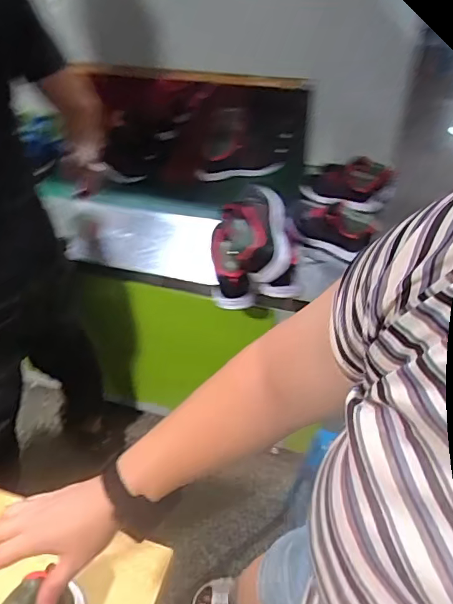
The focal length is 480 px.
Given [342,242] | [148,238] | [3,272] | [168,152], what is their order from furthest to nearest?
[168,152]
[148,238]
[342,242]
[3,272]

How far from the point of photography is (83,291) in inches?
45.94

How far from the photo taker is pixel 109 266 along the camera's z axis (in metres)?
1.20

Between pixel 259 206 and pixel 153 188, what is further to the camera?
pixel 153 188

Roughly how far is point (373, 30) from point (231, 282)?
2.591ft

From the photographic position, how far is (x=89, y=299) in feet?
3.94

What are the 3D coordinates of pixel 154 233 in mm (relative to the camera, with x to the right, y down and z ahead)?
(-194, -184, 1305)

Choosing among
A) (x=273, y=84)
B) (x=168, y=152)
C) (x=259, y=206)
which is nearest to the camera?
(x=259, y=206)

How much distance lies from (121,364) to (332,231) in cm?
70.7

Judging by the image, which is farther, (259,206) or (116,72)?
(116,72)

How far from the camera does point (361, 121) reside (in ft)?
5.00

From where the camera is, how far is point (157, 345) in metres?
1.40

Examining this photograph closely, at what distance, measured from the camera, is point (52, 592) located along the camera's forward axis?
1.572ft

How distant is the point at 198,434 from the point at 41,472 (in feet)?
3.79

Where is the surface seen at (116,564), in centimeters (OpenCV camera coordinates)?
(-14.8, 35.4, 65.4)

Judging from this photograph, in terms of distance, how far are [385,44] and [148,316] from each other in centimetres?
97.6

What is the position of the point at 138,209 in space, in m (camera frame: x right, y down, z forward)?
(-0.255, -0.266, 1.402)

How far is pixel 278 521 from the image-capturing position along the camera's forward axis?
141.9 centimetres

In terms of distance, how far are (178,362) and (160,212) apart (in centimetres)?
44.8

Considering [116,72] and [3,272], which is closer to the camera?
[3,272]

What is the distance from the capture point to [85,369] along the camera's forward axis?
4.474 feet

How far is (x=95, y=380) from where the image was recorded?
1408 millimetres

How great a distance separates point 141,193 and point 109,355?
0.50 meters
